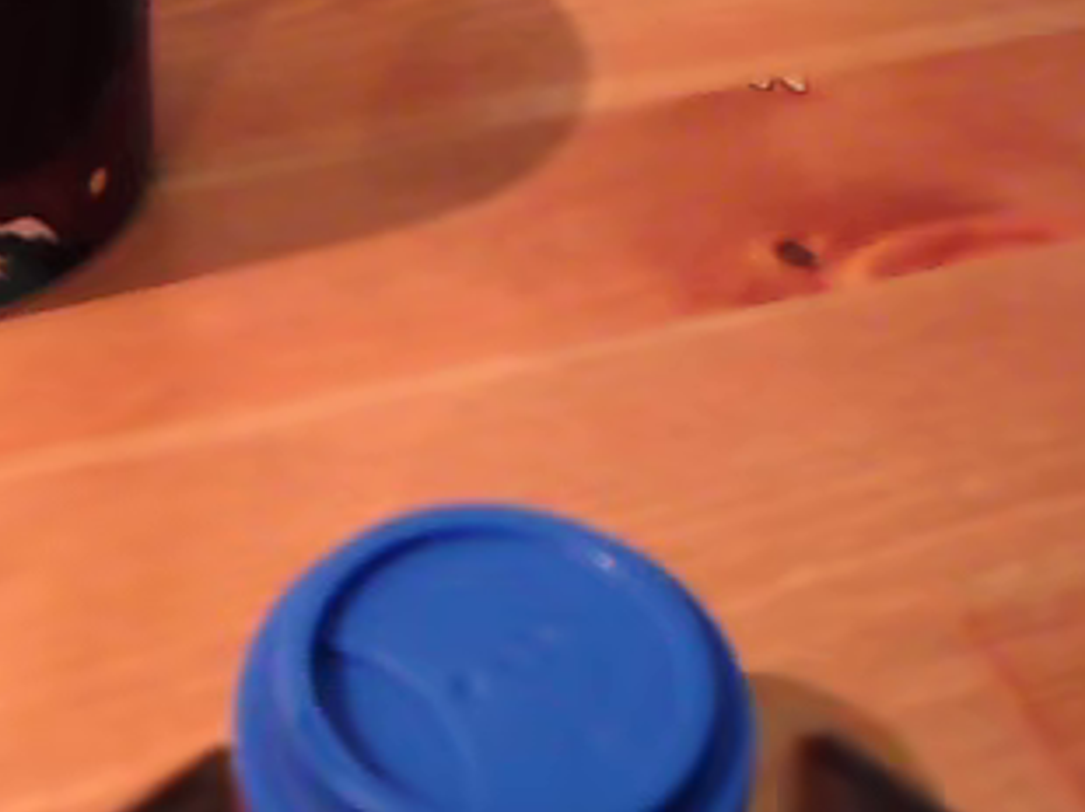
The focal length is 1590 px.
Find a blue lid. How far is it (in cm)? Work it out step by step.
Pixel: (491, 715)
Edge pixels: (239, 731), (750, 731)
Size in the image = 750 - 239 = 511 px
Physical size ≈ 3.5 cm
Distance = focal length × physical size / size in the image = 1590 × 3.5 / 511 = 10.9 cm
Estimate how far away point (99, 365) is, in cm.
19.0
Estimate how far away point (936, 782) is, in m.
0.15
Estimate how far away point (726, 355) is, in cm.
19.5
